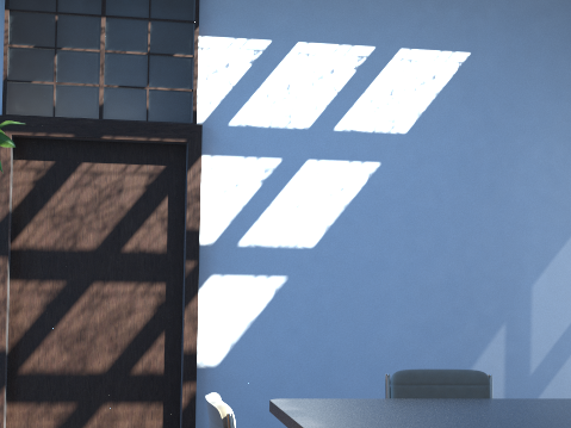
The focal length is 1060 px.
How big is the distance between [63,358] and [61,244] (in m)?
0.79

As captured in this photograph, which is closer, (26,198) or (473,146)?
(26,198)

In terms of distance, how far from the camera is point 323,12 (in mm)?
7776

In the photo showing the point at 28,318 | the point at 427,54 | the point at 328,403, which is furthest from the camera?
the point at 427,54

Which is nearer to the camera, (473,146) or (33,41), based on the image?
(33,41)

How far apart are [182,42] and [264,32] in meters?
0.60

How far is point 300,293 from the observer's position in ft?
25.0

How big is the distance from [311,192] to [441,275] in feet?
3.79

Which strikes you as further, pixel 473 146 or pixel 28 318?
pixel 473 146

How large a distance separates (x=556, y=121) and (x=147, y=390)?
3.66 metres

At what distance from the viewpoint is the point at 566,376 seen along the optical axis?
7.92 meters

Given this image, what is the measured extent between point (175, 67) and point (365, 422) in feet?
13.4

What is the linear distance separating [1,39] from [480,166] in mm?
3562

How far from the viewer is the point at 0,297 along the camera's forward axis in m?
7.21

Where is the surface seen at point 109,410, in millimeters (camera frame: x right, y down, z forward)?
(-1243, 1387, 7426)

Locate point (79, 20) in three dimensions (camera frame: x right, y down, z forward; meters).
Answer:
(-1.43, -1.34, 7.44)

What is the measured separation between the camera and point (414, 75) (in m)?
7.86

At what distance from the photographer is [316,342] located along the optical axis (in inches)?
300

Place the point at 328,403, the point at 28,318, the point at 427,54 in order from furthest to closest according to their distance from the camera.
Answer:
the point at 427,54
the point at 28,318
the point at 328,403

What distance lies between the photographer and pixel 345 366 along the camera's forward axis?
25.1 ft

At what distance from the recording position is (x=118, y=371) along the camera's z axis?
7.45m

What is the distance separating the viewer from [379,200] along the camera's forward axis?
7766 millimetres

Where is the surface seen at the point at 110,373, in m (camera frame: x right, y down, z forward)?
(-1.23, 1.13, 7.44)
